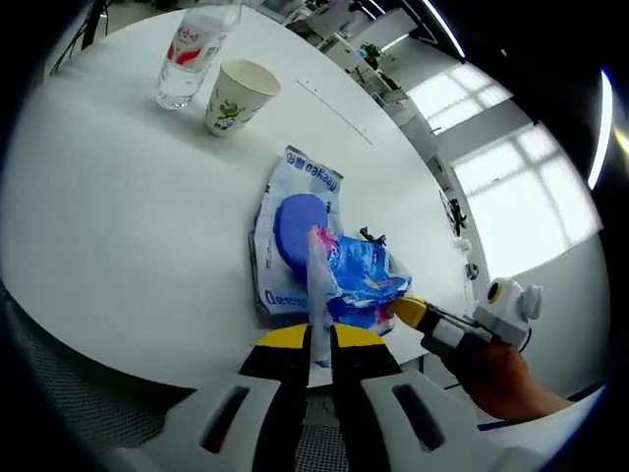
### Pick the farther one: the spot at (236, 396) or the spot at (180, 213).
The spot at (180, 213)

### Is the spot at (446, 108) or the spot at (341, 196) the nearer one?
The spot at (341, 196)

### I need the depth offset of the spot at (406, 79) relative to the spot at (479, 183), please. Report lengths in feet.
~5.1 ft

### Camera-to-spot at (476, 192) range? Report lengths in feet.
~6.9 ft

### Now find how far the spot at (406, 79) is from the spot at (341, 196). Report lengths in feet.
~17.6 ft

